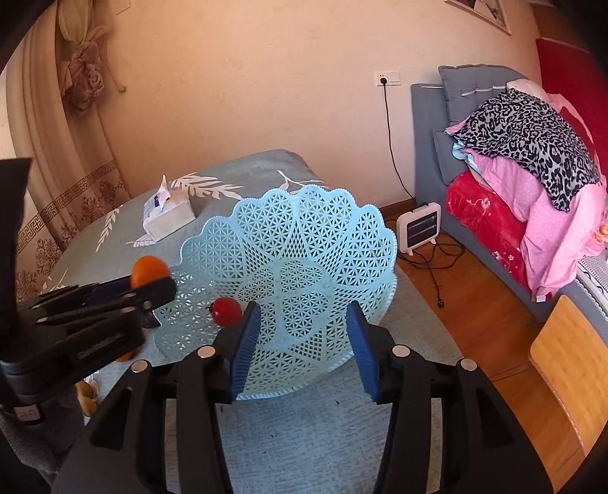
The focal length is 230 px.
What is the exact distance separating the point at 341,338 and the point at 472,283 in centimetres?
119.0

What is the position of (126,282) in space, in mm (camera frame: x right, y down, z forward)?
(-144, 27, 153)

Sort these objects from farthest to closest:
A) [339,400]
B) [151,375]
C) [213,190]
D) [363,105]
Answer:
[363,105]
[213,190]
[339,400]
[151,375]

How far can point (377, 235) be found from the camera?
0.18m

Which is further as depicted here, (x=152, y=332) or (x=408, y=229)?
(x=408, y=229)

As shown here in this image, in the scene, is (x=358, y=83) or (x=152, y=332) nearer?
(x=152, y=332)

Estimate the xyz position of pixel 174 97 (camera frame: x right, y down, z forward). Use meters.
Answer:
(-0.604, -0.731, 0.824)

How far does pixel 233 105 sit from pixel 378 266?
1109 mm

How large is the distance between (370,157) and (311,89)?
0.53m

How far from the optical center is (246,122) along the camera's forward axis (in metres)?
1.00

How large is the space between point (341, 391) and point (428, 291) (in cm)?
107.1

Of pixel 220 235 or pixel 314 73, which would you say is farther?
pixel 314 73

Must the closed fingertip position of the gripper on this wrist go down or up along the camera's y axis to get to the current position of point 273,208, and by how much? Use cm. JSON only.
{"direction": "up", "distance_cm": 8.3}

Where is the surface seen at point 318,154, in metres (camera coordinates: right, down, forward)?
(0.093, -0.512, 1.192)

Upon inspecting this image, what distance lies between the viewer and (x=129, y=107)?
0.76m

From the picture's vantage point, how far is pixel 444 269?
3.577ft

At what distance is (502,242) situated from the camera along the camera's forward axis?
2.637 feet

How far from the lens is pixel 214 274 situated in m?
0.25

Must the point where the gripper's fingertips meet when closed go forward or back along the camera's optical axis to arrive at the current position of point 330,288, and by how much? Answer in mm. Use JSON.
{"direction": "forward", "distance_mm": 82}

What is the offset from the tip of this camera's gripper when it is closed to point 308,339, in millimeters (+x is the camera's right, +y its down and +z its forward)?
(5, 36, 52)

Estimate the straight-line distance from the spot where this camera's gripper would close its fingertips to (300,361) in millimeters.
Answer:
51

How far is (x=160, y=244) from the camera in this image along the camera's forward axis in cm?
35.4

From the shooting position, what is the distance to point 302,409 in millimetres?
139

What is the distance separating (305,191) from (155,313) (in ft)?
0.64

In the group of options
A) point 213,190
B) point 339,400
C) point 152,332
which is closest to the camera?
point 339,400

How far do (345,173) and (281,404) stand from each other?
130.1 centimetres

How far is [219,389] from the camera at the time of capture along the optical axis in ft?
0.20
